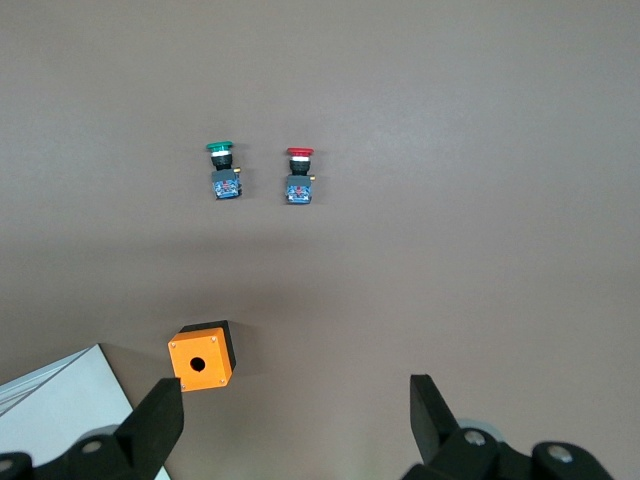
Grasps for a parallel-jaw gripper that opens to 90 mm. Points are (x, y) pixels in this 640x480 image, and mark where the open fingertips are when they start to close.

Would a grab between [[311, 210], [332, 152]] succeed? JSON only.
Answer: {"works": false, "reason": "slips"}

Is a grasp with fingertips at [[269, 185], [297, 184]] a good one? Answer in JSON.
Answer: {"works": false, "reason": "finger_hits_object"}

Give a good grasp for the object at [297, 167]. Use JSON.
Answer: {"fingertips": [[282, 175], [320, 177]]}

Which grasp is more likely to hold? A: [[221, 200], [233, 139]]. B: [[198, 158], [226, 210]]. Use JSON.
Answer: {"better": "A", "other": "slips"}

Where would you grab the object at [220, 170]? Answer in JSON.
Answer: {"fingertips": [[208, 172], [248, 168]]}

